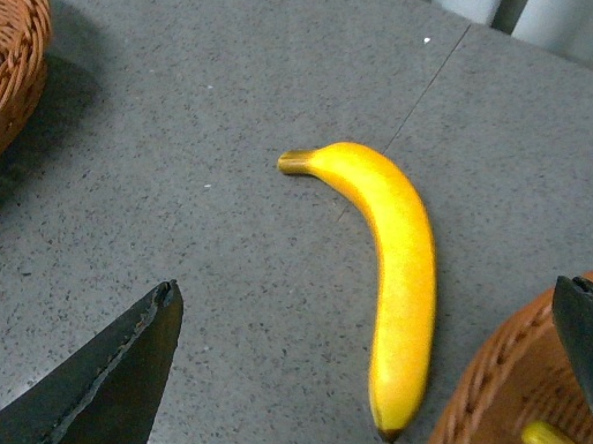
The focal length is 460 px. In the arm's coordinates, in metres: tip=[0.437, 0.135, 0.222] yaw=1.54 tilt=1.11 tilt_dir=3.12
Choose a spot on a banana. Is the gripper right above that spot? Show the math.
Banana: at (363, 175)
Going straight down, the gripper lands at: (327, 414)
Offset right in the picture ≈ 0.022 m
Offset up in the picture ≈ 0.140 m
Picture right, in the arm's axes = (cos(yaw), sin(yaw)) = (cos(1.54), sin(1.54)) = (0.031, 1.000)
Picture up, in the arm's axes = (-sin(yaw), cos(yaw)) = (-1.000, 0.031)
Move = offset right × picture right + offset up × picture up = 0.022 × (0.031, 1.000) + 0.140 × (-1.000, 0.031) = (-0.139, 0.026) m
Target = tip + move = (0.437, 0.135) + (-0.139, 0.026) = (0.298, 0.161) m
Length of the move = √((-0.139)² + 0.026²) = 0.141 m
Lined up (within 0.02 m)? 0.141 ≥ 0.02, so no
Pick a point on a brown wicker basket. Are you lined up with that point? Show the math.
Brown wicker basket: at (496, 381)
Going straight down, the gripper lands at: (327, 414)
Offset right in the picture ≈ 0.077 m
Offset up in the picture ≈ 0.007 m
Picture right, in the arm's axes = (cos(yaw), sin(yaw)) = (cos(1.54), sin(1.54)) = (0.031, 1.000)
Picture up, in the arm's axes = (-sin(yaw), cos(yaw)) = (-1.000, 0.031)
Move = offset right × picture right + offset up × picture up = 0.077 × (0.031, 1.000) + 0.007 × (-1.000, 0.031) = (-0.005, 0.077) m
Target = tip + move = (0.437, 0.135) + (-0.005, 0.077) = (0.432, 0.212) m
Length of the move = √((-0.005)² + 0.077²) = 0.077 m
Lined up (within 0.02 m)? 0.077 ≥ 0.02, so no
